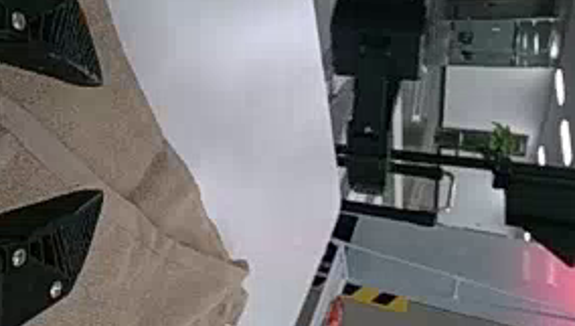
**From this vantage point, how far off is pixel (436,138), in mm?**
About 7144 millimeters.

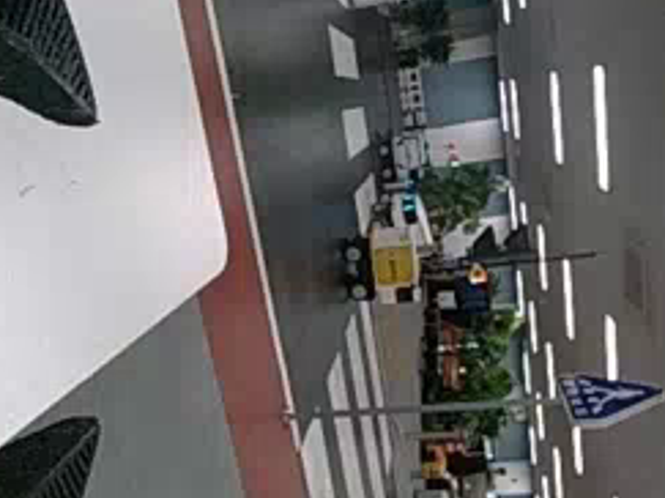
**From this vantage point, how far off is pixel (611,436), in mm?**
About 6906 millimeters.

